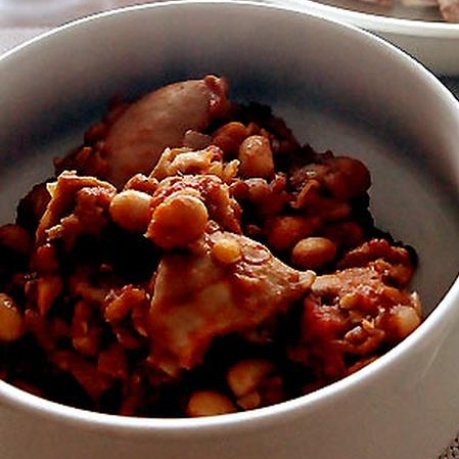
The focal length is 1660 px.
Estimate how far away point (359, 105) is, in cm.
50.7
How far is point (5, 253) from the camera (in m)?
0.465
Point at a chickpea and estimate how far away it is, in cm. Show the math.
Pixel: (178, 221)
Endpoints: (150, 238), (203, 203)
Apparent size = sqrt((203 - 150)**2 + (238 - 203)**2) = 64 px
True size ~ 1.6 cm
Depth = focal length * true size / apparent size = 1660 * 1.6 / 64 = 41.5 cm
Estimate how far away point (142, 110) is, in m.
0.491
